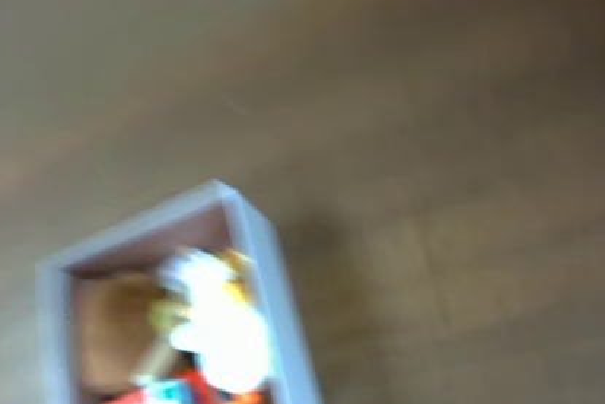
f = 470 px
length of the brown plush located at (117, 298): 3.9 inches
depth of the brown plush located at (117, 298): 15.9 inches
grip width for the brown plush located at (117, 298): 2.5 inches
